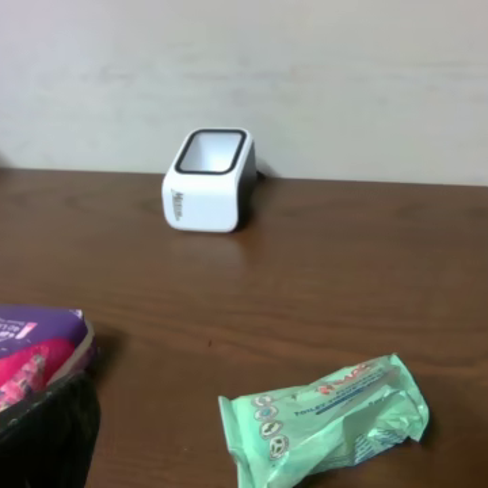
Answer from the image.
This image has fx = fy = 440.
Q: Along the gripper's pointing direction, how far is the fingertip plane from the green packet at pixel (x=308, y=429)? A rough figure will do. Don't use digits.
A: One hundred seven millimetres
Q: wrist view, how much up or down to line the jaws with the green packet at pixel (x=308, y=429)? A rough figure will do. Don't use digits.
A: One hundred twenty-four millimetres down
